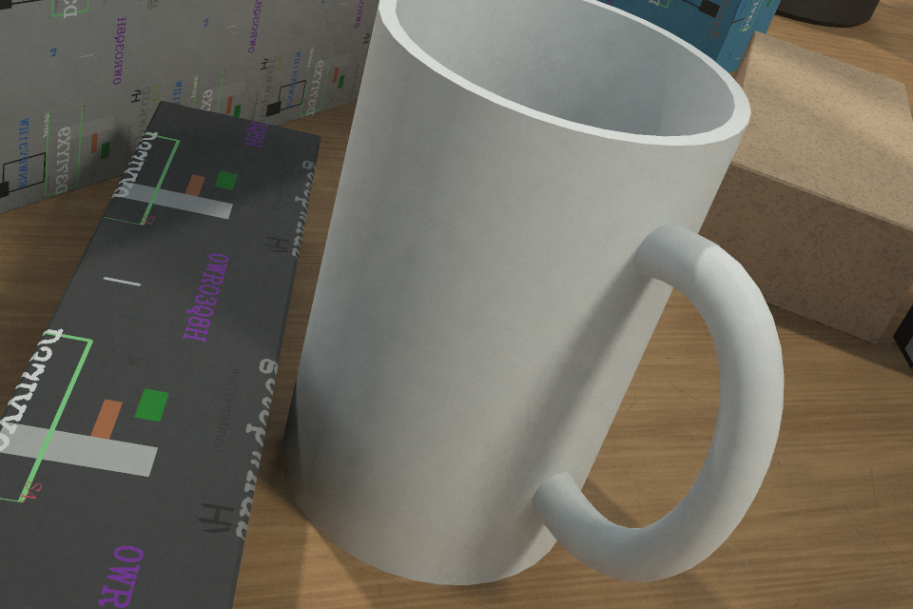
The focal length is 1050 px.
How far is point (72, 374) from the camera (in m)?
0.193
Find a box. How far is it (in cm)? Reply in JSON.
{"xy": [820, 188], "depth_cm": 33.4}
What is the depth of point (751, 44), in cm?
44.5
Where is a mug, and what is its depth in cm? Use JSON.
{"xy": [521, 293], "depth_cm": 17.8}
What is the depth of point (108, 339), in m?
0.204
